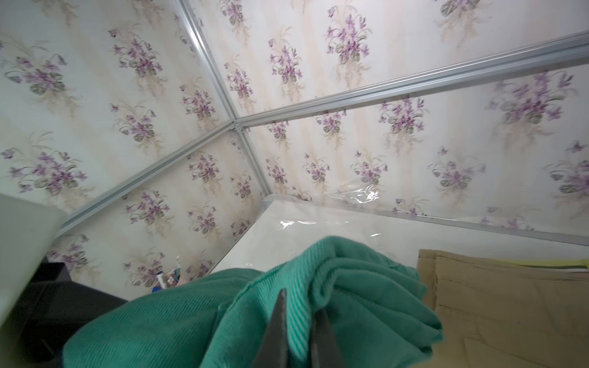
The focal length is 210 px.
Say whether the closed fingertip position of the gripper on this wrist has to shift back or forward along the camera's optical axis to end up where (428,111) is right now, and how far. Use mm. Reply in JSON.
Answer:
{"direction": "forward", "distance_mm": 430}

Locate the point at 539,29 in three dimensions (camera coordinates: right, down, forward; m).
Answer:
(0.433, -0.256, 0.367)

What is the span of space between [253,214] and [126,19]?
2.572 ft

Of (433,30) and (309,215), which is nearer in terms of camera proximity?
(433,30)

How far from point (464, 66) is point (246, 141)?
30.44 inches

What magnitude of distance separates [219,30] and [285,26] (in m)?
0.281

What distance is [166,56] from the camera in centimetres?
70.1

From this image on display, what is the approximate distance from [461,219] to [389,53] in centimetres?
48.5

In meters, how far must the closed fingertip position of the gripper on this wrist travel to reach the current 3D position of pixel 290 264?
0.016

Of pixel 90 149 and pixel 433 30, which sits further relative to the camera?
pixel 90 149

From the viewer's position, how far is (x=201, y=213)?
824 millimetres

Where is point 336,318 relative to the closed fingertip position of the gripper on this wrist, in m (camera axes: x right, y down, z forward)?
(0.018, 0.008, 0.000)

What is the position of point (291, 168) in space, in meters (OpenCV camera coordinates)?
(-0.020, -0.058, 0.908)

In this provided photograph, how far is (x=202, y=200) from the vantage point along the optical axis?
0.827 m

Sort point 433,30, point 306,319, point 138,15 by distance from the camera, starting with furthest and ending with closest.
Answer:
point 138,15, point 433,30, point 306,319

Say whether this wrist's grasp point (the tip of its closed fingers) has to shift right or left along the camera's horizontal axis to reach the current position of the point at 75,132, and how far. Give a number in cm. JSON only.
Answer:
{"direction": "left", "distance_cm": 59.3}

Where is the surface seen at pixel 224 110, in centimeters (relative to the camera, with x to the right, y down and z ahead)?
(-30.6, -28.4, 87.2)

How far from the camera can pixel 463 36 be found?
0.424 m

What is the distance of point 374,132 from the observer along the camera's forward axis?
0.629m

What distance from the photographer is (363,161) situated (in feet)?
2.292

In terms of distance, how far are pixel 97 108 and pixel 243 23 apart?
0.493 metres

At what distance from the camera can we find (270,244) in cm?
77.5

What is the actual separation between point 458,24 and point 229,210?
90.5 centimetres

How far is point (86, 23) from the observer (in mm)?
553

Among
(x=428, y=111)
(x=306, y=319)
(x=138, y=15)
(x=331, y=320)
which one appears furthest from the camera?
(x=138, y=15)

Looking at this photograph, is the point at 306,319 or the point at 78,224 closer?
the point at 306,319

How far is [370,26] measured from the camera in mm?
500
